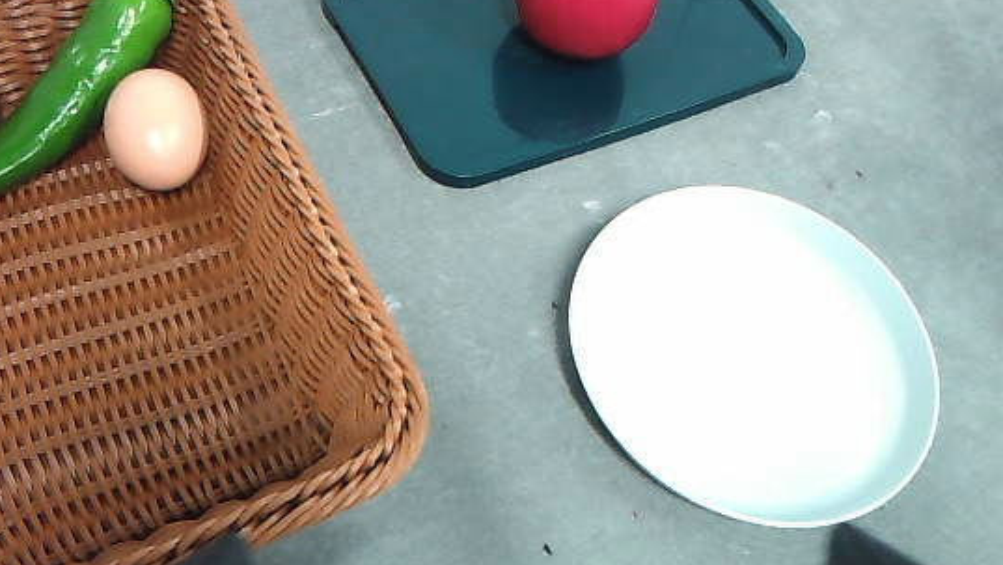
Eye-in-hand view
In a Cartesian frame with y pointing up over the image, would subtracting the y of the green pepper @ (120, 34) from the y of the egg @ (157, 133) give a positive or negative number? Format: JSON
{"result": "negative"}
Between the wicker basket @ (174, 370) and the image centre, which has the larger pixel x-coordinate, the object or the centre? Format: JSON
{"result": "the centre"}
